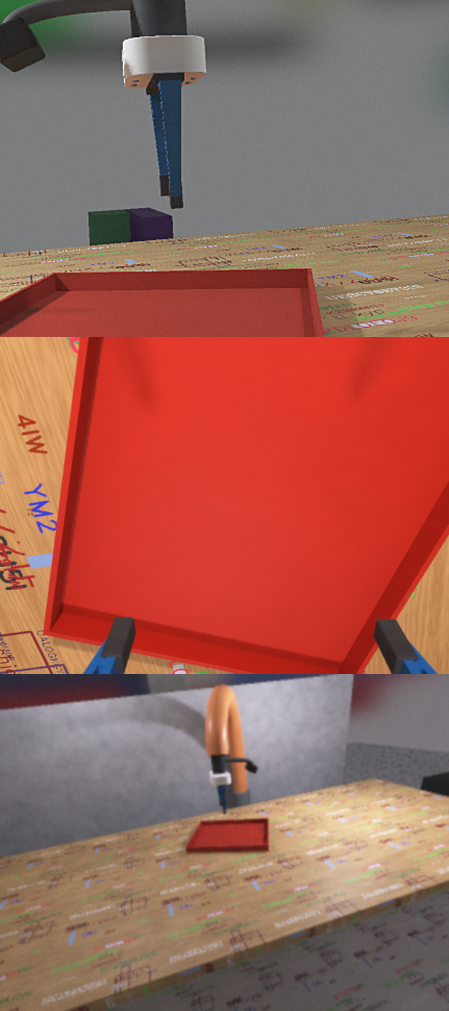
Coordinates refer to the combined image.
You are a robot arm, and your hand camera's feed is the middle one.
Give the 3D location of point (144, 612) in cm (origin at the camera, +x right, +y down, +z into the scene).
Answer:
(-5.5, 7.4, 26.5)

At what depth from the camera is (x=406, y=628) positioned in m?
0.280

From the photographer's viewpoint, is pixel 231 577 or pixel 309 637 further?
pixel 309 637

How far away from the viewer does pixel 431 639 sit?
0.939 ft

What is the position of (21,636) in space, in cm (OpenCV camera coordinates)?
(-14.6, 9.5, 27.7)

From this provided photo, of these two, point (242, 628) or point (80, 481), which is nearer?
point (80, 481)

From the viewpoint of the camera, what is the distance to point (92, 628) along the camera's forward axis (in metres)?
0.260

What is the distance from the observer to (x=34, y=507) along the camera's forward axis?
23.1 centimetres

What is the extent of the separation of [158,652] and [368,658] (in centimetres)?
14.2

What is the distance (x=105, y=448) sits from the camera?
21.3cm

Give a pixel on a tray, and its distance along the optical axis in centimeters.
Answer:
(266,472), 22.2 centimeters

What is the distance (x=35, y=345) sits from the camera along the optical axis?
0.629ft

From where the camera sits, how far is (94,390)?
199 millimetres

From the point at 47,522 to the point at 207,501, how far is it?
0.101 m

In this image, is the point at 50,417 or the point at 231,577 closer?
the point at 50,417

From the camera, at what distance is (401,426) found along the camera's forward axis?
21.2cm

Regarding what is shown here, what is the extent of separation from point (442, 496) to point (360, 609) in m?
0.093
